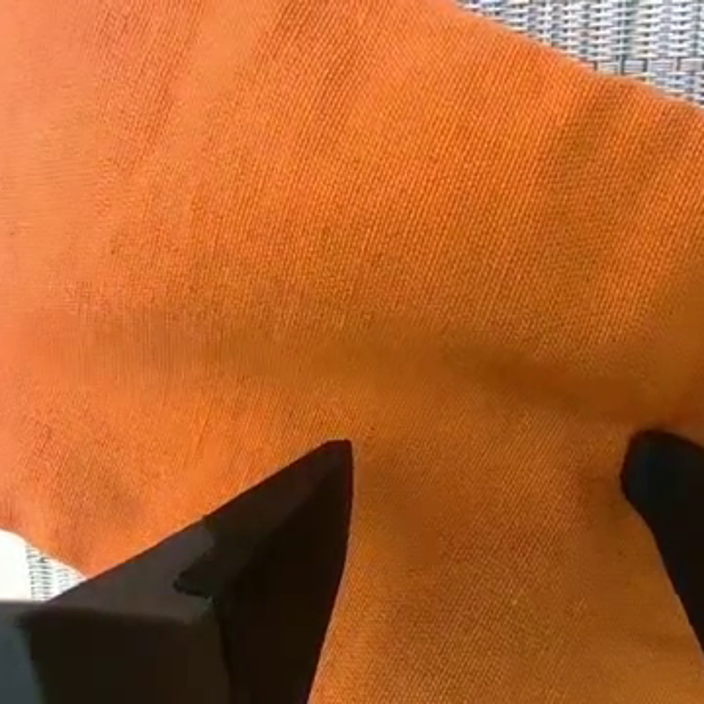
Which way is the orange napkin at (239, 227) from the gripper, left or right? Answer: Left
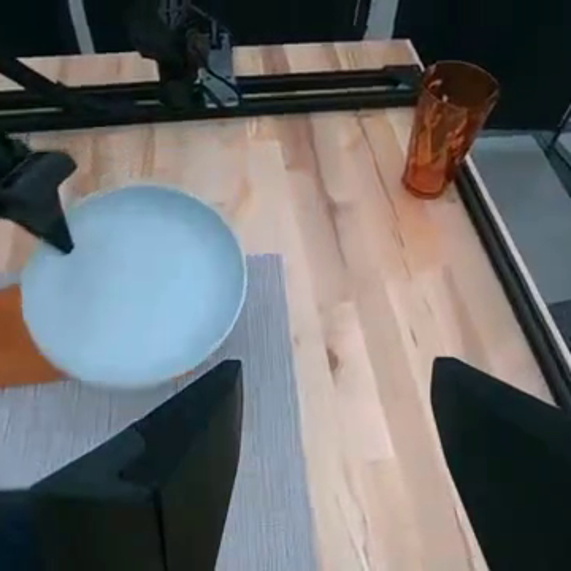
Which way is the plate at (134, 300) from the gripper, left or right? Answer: Left
